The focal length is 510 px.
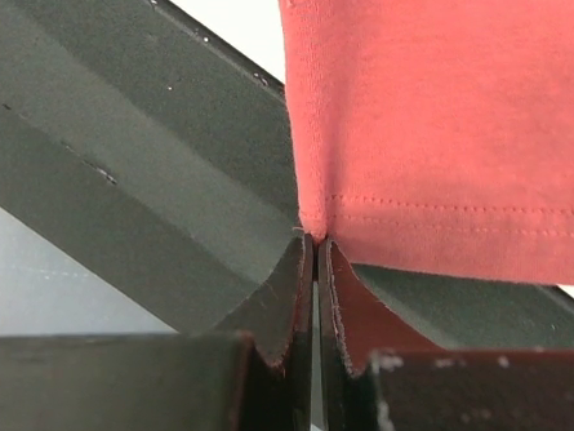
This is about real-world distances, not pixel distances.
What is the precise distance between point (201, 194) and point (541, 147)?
9.8cm

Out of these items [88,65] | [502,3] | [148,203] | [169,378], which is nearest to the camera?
[169,378]

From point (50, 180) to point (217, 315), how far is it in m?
0.07

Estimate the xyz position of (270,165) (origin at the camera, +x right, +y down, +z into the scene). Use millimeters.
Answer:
(-5, -14, 147)

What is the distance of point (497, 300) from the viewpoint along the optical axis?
0.14 meters

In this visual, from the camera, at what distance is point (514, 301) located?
0.14 meters

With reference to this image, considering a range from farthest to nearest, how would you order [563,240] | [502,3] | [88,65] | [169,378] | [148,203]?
[148,203]
[88,65]
[563,240]
[502,3]
[169,378]

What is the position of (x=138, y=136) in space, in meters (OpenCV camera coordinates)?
(-0.045, -0.024, 0.157)

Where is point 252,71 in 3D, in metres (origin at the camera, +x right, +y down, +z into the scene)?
(-0.009, -0.038, 0.134)

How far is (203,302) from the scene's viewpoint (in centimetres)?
18.7

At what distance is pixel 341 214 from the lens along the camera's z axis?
0.457 feet

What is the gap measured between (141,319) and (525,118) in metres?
0.16

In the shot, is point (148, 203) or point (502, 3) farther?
point (148, 203)

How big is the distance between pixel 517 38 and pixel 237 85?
0.07m

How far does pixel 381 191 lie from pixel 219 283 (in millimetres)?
72

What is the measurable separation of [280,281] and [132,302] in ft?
0.37

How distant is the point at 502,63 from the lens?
0.11 metres

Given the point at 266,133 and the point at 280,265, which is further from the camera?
the point at 266,133

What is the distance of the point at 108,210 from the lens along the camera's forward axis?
17.8 cm

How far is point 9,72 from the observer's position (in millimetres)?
161

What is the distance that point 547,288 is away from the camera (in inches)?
5.42

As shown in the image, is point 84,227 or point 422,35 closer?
point 422,35

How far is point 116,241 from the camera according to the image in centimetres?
18.6
